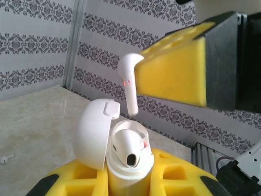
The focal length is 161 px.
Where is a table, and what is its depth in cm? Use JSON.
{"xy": [36, 118], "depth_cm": 55.2}
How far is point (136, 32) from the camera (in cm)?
68.8
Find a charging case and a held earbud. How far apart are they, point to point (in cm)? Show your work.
Charging case: at (128, 173), depth ≈ 6.3 cm
Held earbud: at (127, 77), depth ≈ 8.6 cm
Gap across the image ≈ 4.1 cm
Depth gap = 8.6 - 6.3 = 2.3 cm
Distance = √(gap across the image² + depth gap²) = √(4.1² + 2.3²) = 4.7 cm
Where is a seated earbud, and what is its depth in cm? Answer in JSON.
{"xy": [128, 149], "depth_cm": 6.3}
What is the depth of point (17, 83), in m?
0.627
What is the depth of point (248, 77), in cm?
10.9
